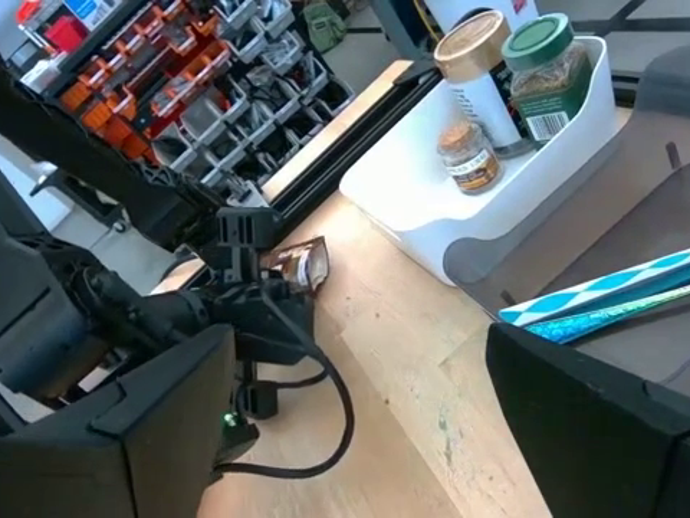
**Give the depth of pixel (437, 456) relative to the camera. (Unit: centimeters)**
29.6cm

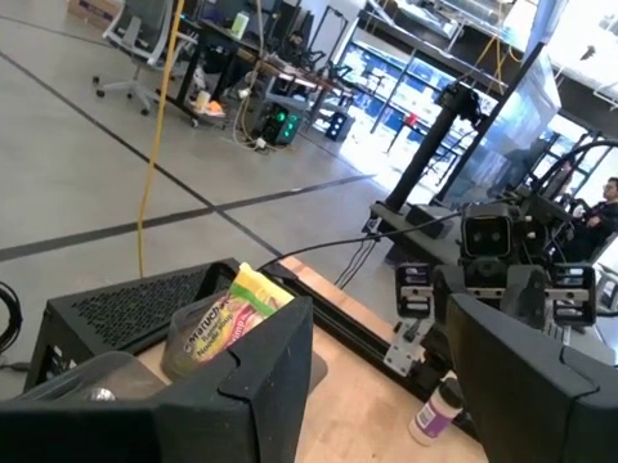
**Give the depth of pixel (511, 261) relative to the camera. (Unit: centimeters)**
39.8cm

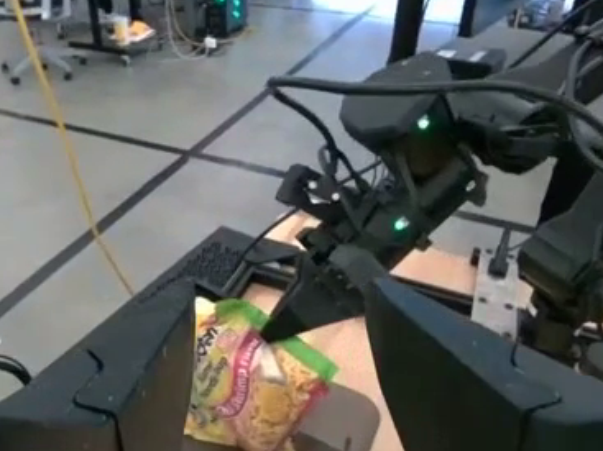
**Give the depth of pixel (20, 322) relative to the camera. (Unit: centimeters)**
176.2cm

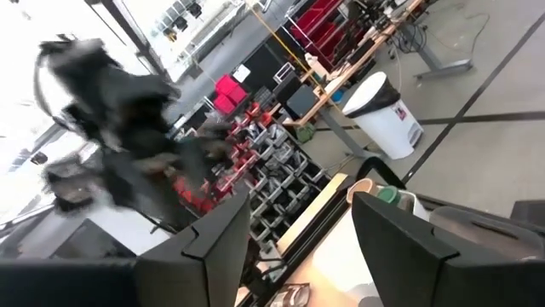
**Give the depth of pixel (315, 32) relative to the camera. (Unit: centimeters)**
480.2cm

